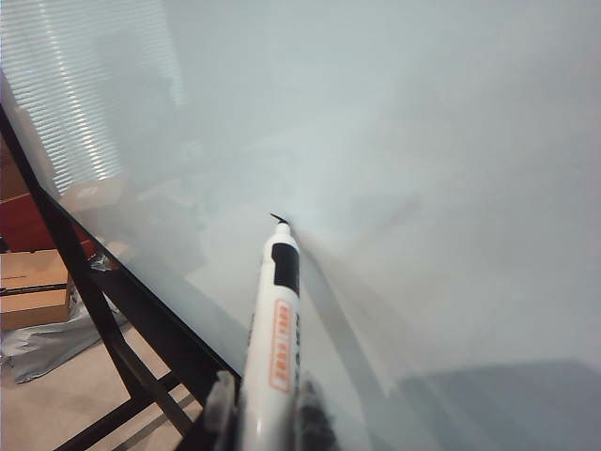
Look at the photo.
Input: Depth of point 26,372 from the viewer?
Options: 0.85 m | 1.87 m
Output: 1.87 m
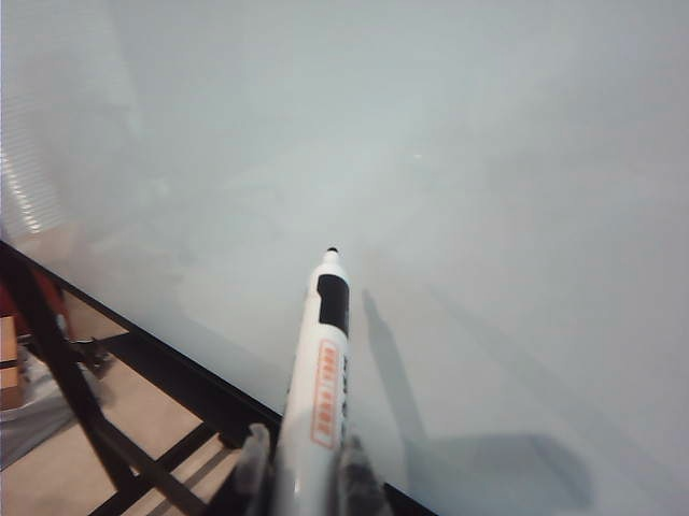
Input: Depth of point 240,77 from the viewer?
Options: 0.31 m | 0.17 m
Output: 0.31 m
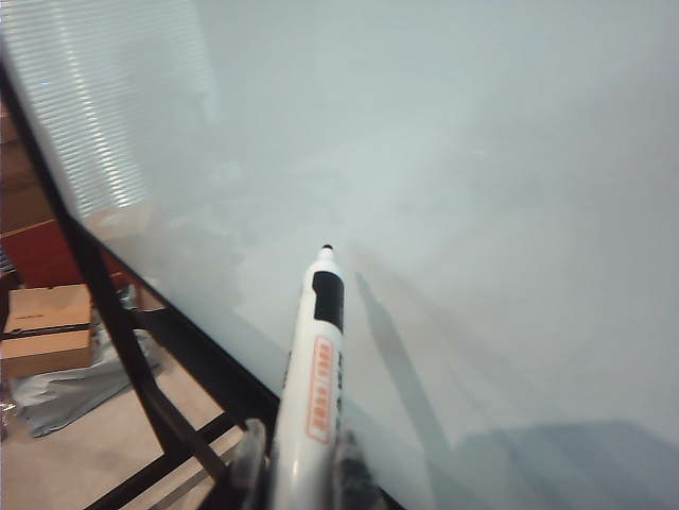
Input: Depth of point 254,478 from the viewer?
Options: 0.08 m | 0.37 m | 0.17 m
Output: 0.08 m
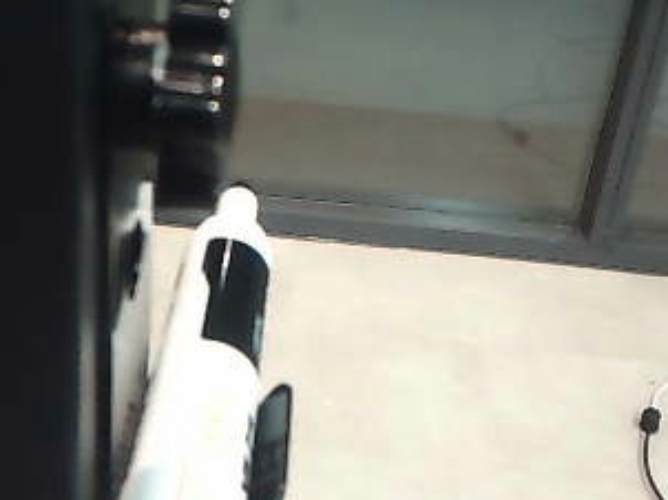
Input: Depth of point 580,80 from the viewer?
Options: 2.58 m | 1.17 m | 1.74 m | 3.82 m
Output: 1.74 m
